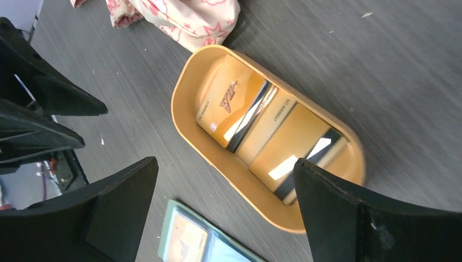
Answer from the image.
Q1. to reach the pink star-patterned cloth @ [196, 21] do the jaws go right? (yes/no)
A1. No.

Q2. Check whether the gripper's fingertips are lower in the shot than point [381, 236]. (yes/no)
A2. No.

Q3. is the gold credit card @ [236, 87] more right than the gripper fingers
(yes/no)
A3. Yes.

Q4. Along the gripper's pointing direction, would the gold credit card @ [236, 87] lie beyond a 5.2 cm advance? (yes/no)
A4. Yes.

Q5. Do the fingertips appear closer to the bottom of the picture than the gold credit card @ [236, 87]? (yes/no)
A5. Yes.

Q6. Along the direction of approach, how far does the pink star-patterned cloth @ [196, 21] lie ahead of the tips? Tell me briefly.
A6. Approx. 13.0 cm.

